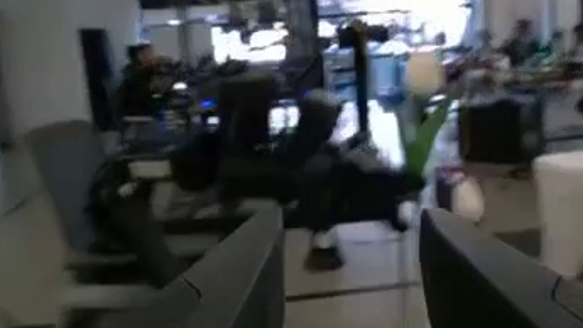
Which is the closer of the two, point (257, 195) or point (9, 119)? Point (257, 195).
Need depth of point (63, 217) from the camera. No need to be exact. 1.5 m.
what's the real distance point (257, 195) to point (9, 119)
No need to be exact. 6.3 m.
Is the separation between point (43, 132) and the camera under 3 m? Yes.
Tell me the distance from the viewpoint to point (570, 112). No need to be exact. 5.3 m.
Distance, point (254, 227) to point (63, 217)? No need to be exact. 1.6 m.
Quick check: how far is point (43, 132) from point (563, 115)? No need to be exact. 5.0 m.
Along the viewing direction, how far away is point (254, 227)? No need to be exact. 0.1 m.
